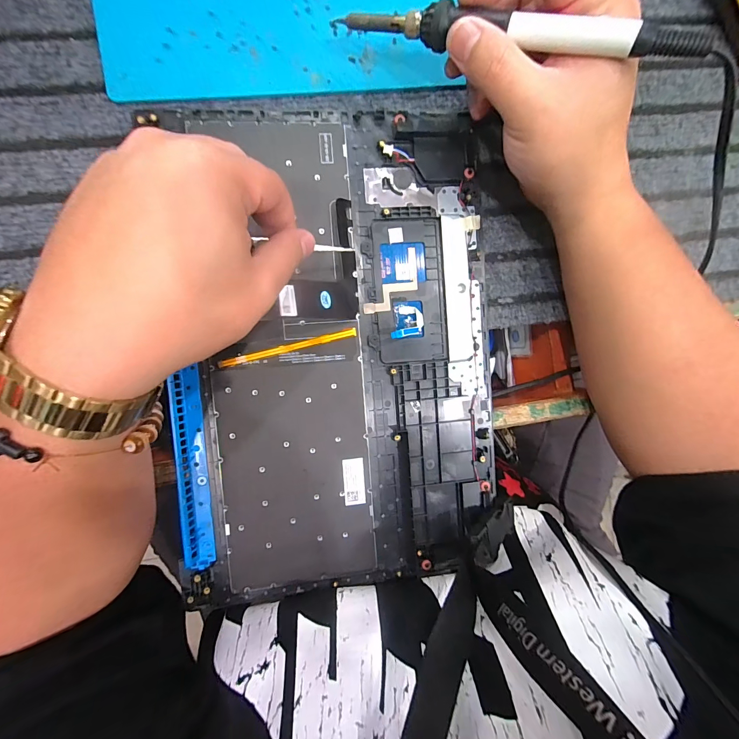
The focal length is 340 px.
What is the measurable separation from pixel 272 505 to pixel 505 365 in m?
0.265

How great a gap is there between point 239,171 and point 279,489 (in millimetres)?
204

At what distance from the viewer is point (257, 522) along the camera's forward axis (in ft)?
0.817

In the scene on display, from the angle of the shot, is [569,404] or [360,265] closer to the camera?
[360,265]

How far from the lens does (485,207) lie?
0.273 meters

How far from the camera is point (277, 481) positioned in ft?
0.820

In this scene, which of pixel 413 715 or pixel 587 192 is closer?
pixel 413 715

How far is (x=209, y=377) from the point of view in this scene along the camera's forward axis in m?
0.242

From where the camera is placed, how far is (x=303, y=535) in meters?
0.255

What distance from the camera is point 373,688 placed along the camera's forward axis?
7.57 inches

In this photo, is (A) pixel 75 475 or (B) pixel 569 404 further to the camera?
(B) pixel 569 404

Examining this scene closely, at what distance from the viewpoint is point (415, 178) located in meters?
0.261

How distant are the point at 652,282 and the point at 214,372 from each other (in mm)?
297

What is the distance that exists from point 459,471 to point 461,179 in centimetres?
22.6

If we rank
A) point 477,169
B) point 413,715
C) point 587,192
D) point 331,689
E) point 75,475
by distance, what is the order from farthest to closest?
point 477,169 > point 587,192 > point 331,689 > point 413,715 > point 75,475

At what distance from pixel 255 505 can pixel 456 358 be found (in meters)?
0.188

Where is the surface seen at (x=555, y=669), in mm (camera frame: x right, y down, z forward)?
(89, 146, 166)

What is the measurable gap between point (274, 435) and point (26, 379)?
0.486 feet

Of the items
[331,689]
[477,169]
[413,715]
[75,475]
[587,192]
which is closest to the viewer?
[75,475]

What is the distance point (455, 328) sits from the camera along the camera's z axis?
0.871ft

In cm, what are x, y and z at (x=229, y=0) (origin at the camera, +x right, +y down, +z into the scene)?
(-10.0, -26.1, 24.2)

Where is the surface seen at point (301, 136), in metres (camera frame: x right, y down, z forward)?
(-0.050, -0.167, 0.247)

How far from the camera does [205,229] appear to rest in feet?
0.426
